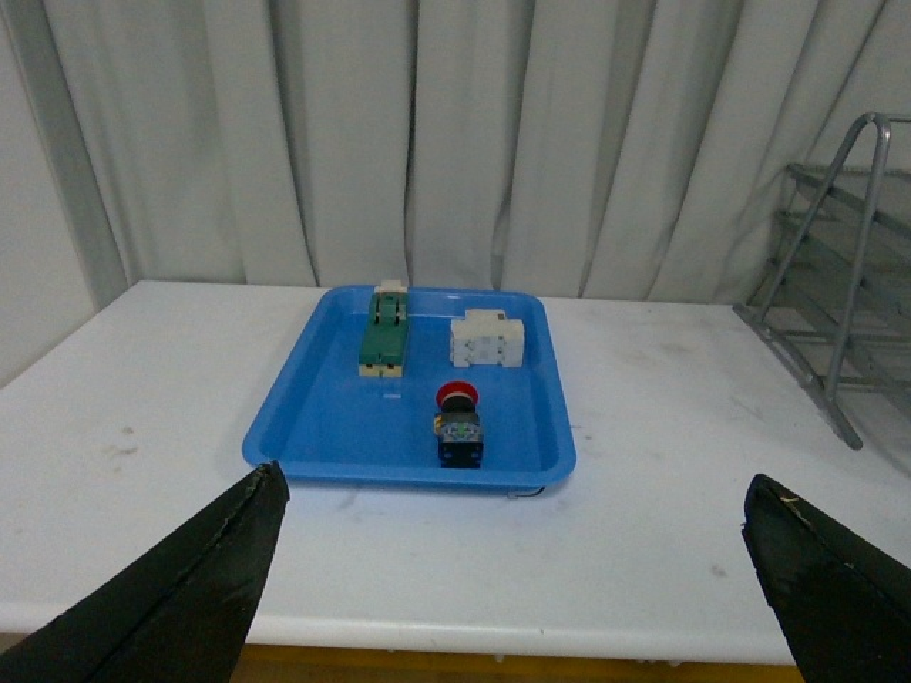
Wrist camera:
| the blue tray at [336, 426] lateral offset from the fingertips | 11.6 centimeters left |
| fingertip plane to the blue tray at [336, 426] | 33.4 centimeters |
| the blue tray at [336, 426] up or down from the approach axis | down |
